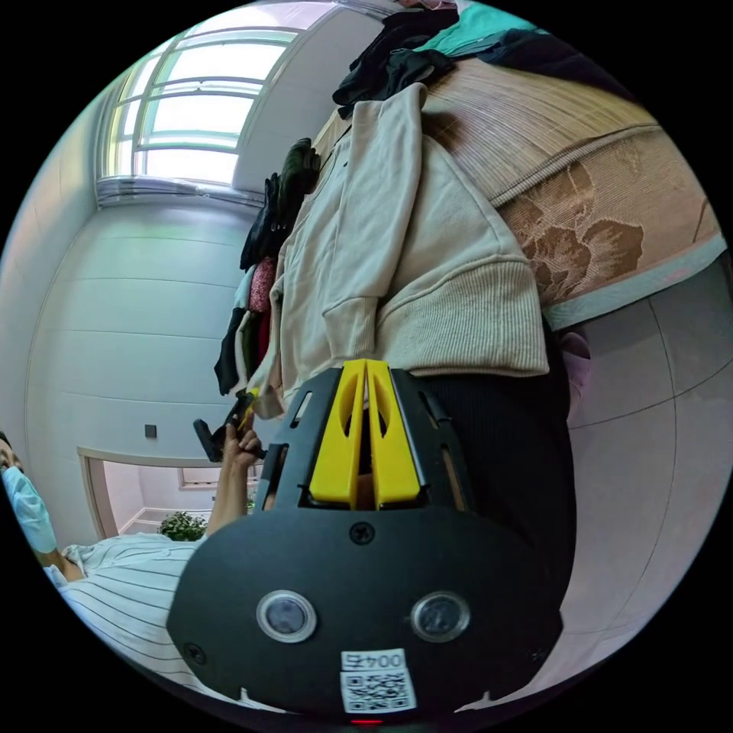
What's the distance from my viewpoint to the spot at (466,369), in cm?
Approx. 14.7 centimeters.
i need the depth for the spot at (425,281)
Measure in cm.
Approx. 19.2 centimeters.
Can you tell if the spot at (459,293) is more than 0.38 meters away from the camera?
No.
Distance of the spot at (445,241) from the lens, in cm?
Approx. 18.0 centimeters.
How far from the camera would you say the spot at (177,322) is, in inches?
Approx. 62.6 inches.
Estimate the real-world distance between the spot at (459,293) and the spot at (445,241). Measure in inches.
Approx. 2.6 inches.
